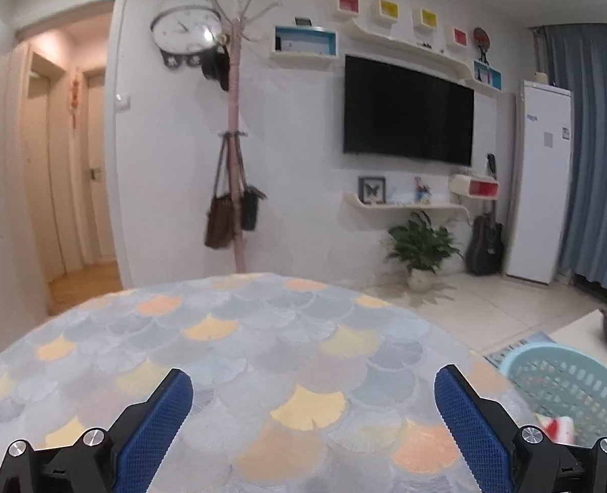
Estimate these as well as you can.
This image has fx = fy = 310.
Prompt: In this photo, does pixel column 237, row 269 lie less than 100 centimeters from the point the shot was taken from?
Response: No.

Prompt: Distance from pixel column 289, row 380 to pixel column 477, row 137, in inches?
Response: 99.4 inches.

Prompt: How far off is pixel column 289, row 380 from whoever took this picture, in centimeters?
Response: 24.1 centimeters.

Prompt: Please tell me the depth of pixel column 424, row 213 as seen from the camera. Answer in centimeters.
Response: 210.0 centimeters.

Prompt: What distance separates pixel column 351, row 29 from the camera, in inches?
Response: 60.5 inches.

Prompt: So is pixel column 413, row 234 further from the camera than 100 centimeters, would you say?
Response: Yes.

